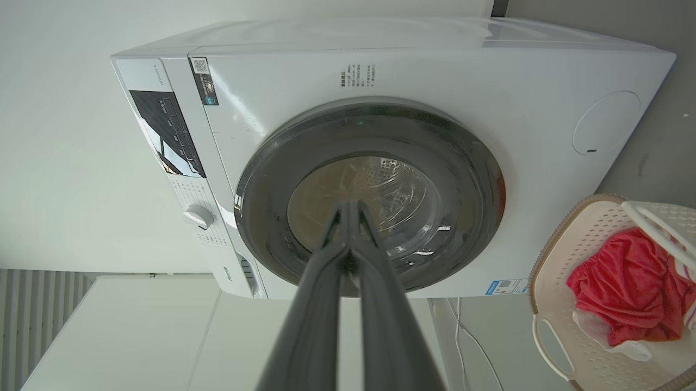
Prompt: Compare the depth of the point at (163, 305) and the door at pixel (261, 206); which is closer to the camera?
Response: door at pixel (261, 206)

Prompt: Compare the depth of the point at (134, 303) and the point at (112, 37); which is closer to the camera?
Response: point at (112, 37)

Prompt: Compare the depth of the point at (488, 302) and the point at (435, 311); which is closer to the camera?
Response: point at (488, 302)

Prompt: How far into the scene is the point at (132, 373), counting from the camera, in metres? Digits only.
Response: 1.16

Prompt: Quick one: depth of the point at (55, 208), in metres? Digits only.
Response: 1.27

